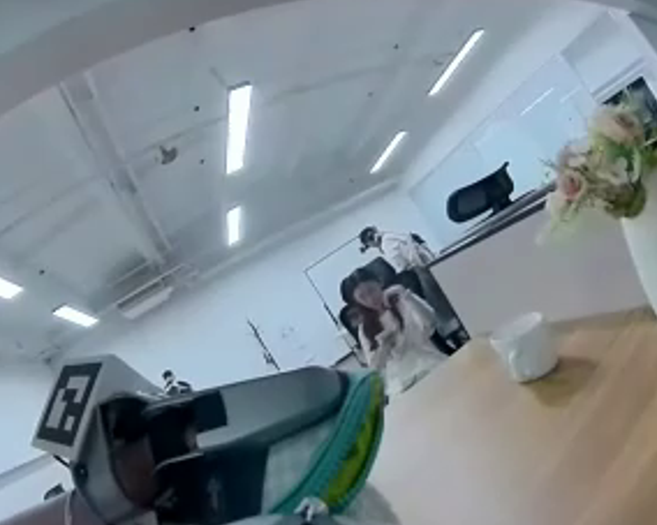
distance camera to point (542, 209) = 2.1 ft
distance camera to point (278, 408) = 0.5 ft
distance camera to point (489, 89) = 15.6 ft
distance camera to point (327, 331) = 17.3 ft
